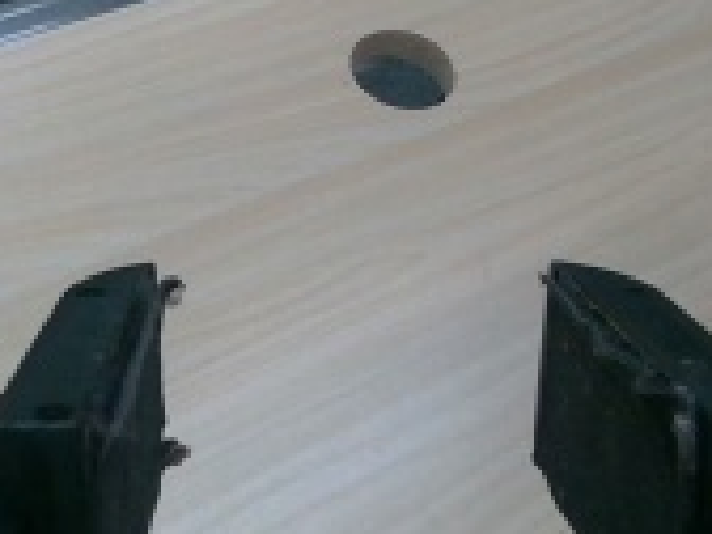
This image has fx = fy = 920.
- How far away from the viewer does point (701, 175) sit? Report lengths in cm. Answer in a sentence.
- I'd say 42.8 centimetres.
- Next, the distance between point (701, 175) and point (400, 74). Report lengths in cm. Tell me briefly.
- Around 14.3 centimetres.
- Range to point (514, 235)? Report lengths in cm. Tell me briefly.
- Roughly 38.9 centimetres.
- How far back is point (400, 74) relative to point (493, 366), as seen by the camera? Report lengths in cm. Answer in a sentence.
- It's 8.4 centimetres farther away.
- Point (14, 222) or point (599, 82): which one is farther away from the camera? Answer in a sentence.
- That's point (599, 82).
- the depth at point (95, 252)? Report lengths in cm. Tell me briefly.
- Somewhere near 34.3 centimetres.
